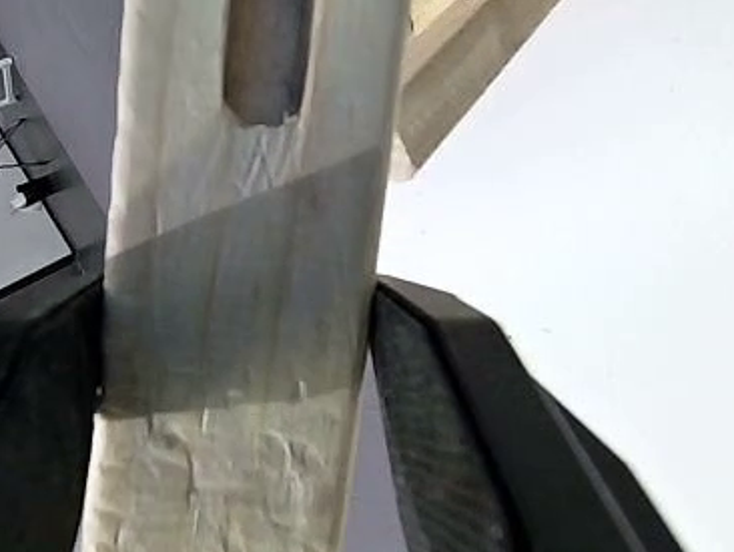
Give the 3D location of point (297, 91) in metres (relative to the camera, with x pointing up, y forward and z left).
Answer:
(0.027, 0.088, 0.010)

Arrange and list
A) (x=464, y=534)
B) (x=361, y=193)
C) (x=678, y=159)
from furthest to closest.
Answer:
(x=678, y=159) → (x=361, y=193) → (x=464, y=534)

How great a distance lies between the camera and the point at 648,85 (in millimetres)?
275

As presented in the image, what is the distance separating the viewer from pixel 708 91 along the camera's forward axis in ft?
0.851

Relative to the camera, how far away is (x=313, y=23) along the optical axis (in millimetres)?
87

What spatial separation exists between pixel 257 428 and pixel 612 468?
0.047m

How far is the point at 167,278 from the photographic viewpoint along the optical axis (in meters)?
0.085

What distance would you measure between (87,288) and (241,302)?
23mm

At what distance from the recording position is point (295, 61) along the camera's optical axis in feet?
0.292

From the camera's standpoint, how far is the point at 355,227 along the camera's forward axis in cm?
9.0

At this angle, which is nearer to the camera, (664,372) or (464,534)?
(464,534)

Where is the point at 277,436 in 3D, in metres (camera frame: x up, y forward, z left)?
(-0.024, 0.090, 0.013)

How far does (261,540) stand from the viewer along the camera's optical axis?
0.296 feet

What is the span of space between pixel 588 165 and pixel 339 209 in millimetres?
250

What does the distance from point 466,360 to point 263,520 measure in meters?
0.042

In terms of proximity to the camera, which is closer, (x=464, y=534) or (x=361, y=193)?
(x=464, y=534)

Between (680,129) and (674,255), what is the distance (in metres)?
0.058

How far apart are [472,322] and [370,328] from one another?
19 millimetres

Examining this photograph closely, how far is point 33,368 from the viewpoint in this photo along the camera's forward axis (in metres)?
0.067

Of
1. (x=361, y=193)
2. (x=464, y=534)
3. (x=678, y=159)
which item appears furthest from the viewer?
(x=678, y=159)

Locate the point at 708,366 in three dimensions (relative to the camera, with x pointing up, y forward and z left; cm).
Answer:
(-4.2, 31.3, -15.8)

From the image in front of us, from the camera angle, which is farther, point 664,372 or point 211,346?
point 664,372

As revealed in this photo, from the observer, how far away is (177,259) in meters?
0.085
